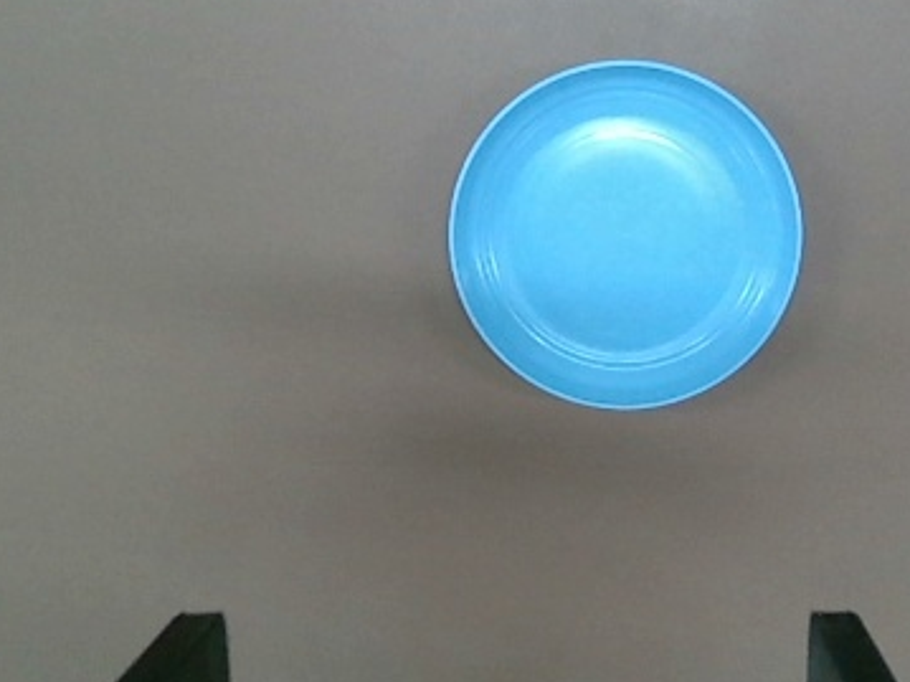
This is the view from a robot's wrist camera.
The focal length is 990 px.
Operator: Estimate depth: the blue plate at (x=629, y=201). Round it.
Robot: around 0.57 m
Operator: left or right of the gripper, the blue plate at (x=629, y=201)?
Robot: right
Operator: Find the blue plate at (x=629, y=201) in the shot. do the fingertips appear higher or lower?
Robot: lower
